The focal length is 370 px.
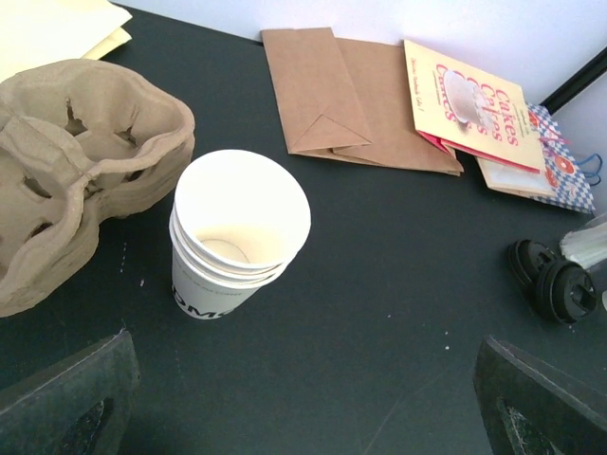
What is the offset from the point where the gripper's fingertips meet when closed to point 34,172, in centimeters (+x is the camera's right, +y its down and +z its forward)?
(-16.6, -6.9, 13.0)

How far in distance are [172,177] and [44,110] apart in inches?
3.93

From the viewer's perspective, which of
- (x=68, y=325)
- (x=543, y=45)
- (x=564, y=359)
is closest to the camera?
(x=68, y=325)

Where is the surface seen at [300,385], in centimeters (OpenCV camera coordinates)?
(-0.4, 14.1, 33.7)

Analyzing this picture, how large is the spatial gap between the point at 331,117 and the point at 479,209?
278 millimetres

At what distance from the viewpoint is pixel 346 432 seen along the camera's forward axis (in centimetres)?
33.2

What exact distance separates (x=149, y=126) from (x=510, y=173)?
1.908 feet

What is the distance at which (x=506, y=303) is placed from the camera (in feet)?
1.645

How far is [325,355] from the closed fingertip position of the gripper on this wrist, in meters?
0.281

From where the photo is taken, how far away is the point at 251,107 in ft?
1.628

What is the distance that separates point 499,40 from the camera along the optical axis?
694mm

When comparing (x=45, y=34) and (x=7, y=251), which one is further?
(x=45, y=34)

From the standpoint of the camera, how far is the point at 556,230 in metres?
0.644

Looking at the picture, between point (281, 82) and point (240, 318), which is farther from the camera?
point (281, 82)

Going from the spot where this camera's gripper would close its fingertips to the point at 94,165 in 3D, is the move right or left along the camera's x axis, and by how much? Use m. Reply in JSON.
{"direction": "left", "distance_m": 0.131}

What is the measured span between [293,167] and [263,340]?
223mm

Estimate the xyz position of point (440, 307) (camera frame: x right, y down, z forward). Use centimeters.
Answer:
(16.5, 9.4, 45.1)

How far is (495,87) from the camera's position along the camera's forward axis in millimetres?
692

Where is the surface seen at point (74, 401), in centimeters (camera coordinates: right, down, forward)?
(-4.4, 3.3, 7.1)

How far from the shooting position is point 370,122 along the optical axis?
22.35 inches

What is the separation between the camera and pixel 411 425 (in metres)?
0.360

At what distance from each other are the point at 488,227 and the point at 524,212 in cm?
11.1

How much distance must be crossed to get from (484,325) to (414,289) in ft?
0.344

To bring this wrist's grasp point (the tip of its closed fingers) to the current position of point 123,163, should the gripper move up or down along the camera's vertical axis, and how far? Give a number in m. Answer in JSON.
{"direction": "up", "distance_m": 0.075}

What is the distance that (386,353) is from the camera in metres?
0.390

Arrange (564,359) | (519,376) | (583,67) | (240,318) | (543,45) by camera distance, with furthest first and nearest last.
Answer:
1. (583,67)
2. (543,45)
3. (564,359)
4. (240,318)
5. (519,376)
